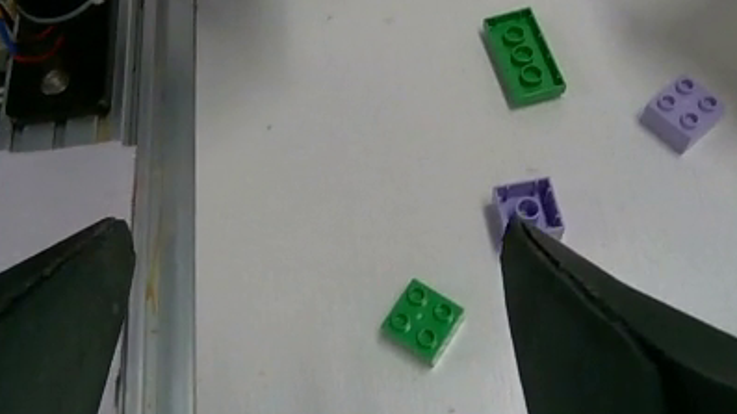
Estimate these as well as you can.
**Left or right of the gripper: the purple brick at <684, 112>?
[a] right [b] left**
a

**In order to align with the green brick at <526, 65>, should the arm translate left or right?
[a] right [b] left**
a

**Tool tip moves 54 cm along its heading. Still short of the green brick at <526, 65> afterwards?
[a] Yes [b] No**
b

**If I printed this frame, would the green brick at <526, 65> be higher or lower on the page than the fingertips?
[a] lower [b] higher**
b

